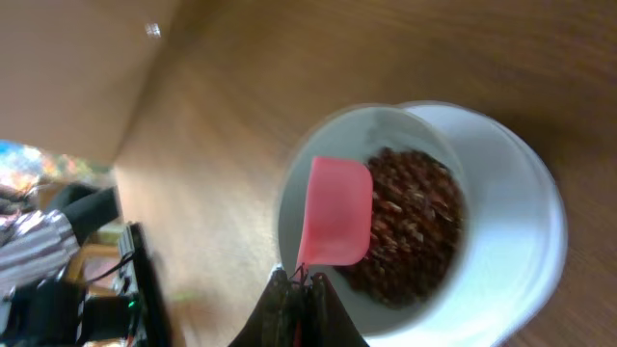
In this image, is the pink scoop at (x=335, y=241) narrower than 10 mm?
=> no
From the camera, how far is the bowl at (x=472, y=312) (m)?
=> approx. 0.160 m
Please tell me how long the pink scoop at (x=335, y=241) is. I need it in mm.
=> approx. 36 mm
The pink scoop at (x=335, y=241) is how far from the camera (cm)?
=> approx. 10.2 cm
